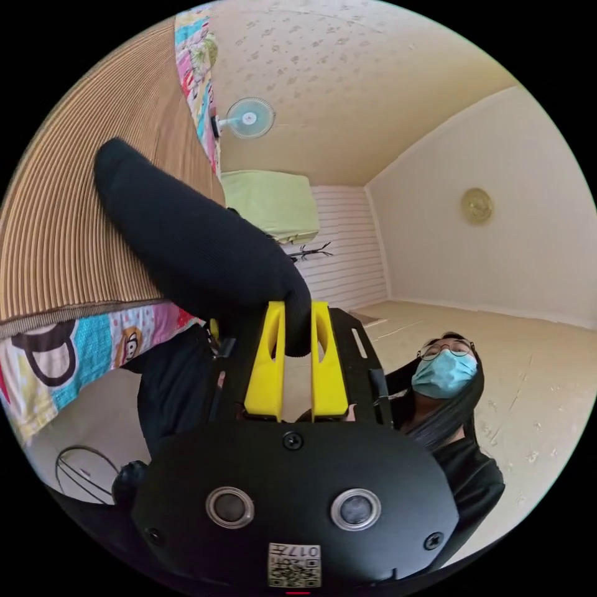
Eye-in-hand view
Which is closer: point 414,209, point 334,293? -> Point 414,209.
Which is closer: point 367,153, point 354,267? -> Point 367,153.
Find out if point 321,274 is farther than 5.5 m from the camera
Return a boolean. -> False
